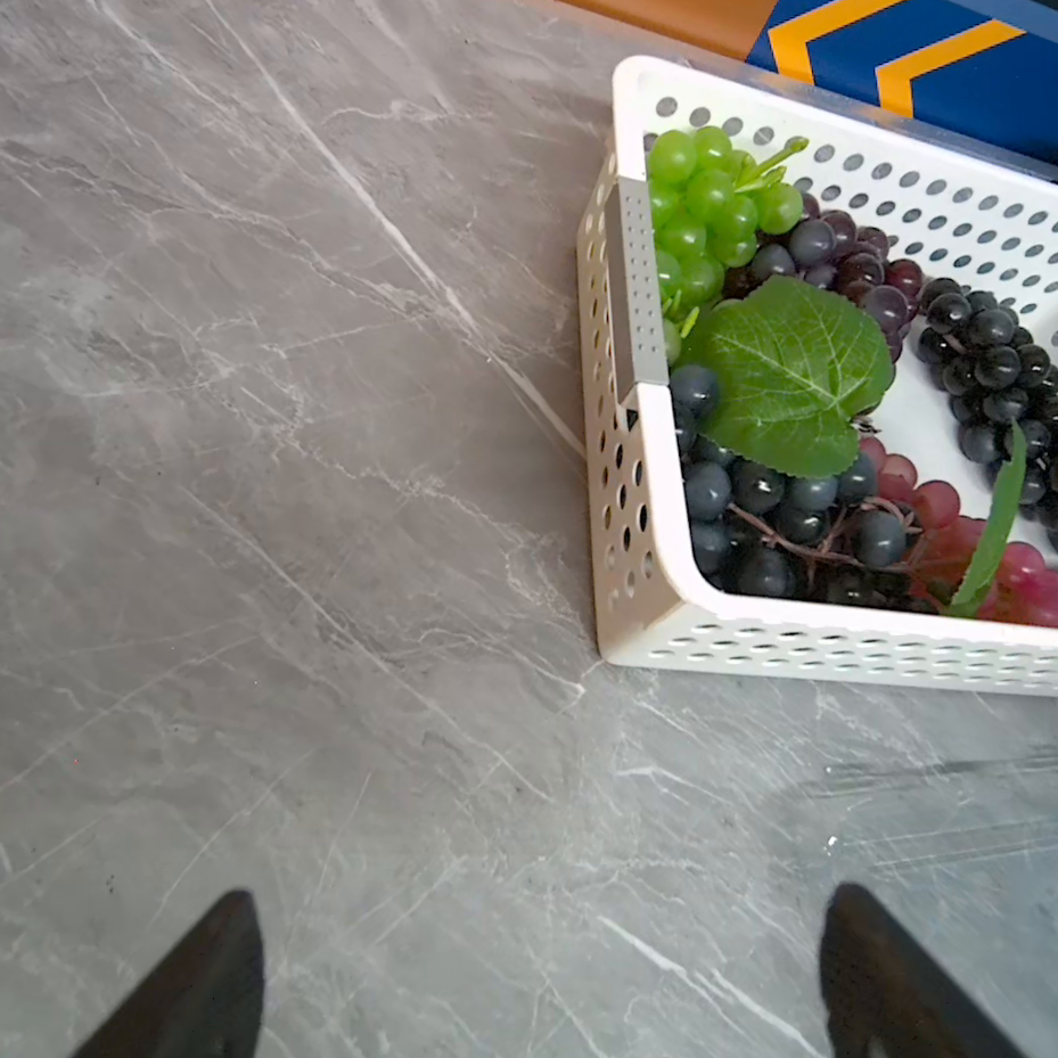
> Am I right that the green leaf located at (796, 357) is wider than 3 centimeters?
yes
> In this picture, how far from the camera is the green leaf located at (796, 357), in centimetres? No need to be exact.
roughly 27 centimeters
